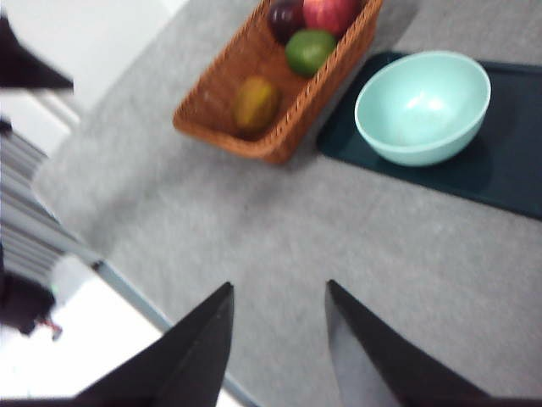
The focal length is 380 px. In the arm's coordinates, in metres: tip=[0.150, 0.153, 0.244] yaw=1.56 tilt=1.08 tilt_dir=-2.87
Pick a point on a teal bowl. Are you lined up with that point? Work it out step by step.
Teal bowl: at (422, 106)
Going straight down, the gripper lands at: (413, 405)
Error right in the picture ≈ 0.068 m
Error up in the picture ≈ 0.280 m
Picture right, in the arm's axes = (cos(yaw), sin(yaw)) = (cos(1.56), sin(1.56)) = (0.011, 1.000)
Picture up, in the arm's axes = (-sin(yaw), cos(yaw)) = (-1.000, 0.011)
Move = error right * picture right + error up * picture up = 0.068 * (0.011, 1.000) + 0.280 * (-1.000, 0.011) = (-0.279, 0.071) m
Goal = tip + move = (0.150, 0.153) + (-0.279, 0.071) = (-0.129, 0.224) m
Distance to move = sqrt((-0.279)^2 + 0.071^2) = 0.288 m
Lined up (within 0.02 m)? 0.288 >= 0.02, so no
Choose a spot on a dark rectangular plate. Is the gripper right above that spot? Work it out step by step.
Dark rectangular plate: at (497, 171)
Going straight down, the gripper lands at: (413, 405)
Error right in the picture ≈ 0.111 m
Error up in the picture ≈ 0.182 m
Picture right, in the arm's axes = (cos(yaw), sin(yaw)) = (cos(1.56), sin(1.56)) = (0.011, 1.000)
Picture up, in the arm's axes = (-sin(yaw), cos(yaw)) = (-1.000, 0.011)
Move = error right * picture right + error up * picture up = 0.111 * (0.011, 1.000) + 0.182 * (-1.000, 0.011) = (-0.181, 0.113) m
Goal = tip + move = (0.150, 0.153) + (-0.181, 0.113) = (-0.031, 0.266) m
Distance to move = sqrt((-0.181)^2 + 0.113^2) = 0.213 m
Lined up (within 0.02 m)? 0.213 >= 0.02, so no
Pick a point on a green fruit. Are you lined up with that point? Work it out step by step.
Green fruit: at (309, 47)
Going straight down, the gripper lands at: (413, 405)
Error right in the picture ≈ -0.036 m
Error up in the picture ≈ 0.386 m
Picture right, in the arm's axes = (cos(yaw), sin(yaw)) = (cos(1.56), sin(1.56)) = (0.011, 1.000)
Picture up, in the arm's axes = (-sin(yaw), cos(yaw)) = (-1.000, 0.011)
Move = error right * picture right + error up * picture up = -0.036 * (0.011, 1.000) + 0.386 * (-1.000, 0.011) = (-0.386, -0.032) m
Goal = tip + move = (0.150, 0.153) + (-0.386, -0.032) = (-0.236, 0.121) m
Distance to move = sqrt((-0.386)^2 + (-0.032)^2) = 0.387 m
Lined up (within 0.02 m)? 0.387 >= 0.02, so no
